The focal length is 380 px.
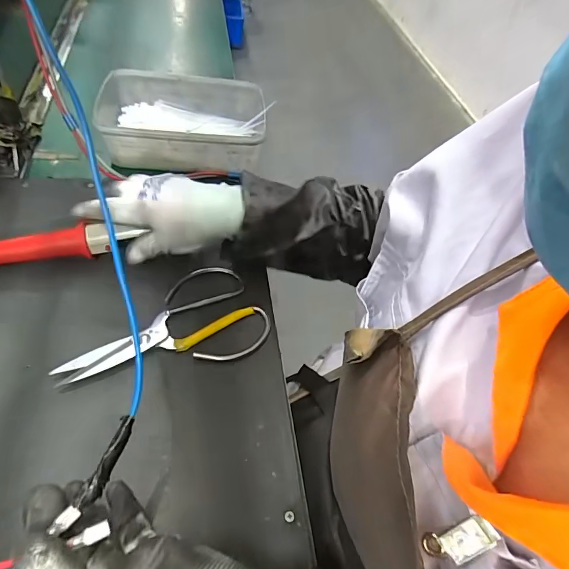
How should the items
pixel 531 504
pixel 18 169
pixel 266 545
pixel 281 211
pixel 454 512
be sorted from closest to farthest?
pixel 531 504, pixel 454 512, pixel 266 545, pixel 281 211, pixel 18 169

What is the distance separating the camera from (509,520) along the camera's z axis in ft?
0.47

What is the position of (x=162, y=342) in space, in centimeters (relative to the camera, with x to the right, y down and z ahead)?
(-12.0, 5.7, 37.3)

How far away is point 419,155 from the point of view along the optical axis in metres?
2.66

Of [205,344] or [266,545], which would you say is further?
[205,344]

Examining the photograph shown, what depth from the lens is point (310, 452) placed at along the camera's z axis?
348 mm

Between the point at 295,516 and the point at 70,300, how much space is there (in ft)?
0.97

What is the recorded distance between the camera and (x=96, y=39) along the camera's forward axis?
0.75 m

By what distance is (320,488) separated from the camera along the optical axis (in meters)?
0.33

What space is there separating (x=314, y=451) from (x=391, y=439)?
17.1 cm

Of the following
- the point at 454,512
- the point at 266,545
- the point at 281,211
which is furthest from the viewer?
the point at 281,211

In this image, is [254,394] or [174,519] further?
[254,394]

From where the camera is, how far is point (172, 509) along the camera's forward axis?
0.979 ft

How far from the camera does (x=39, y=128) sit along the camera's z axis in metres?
0.55

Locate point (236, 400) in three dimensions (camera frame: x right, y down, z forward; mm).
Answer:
(-45, 109, 354)

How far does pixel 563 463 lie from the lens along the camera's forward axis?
0.16m

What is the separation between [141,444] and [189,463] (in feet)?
0.14

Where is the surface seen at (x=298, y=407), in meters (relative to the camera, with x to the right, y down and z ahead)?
(0.015, 0.132, 0.406)

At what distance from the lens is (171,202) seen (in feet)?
1.15

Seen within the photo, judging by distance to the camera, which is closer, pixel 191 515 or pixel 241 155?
pixel 191 515

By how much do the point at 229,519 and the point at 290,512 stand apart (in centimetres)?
4.9

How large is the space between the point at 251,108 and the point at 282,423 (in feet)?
1.63

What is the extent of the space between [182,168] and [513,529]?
51.9 centimetres
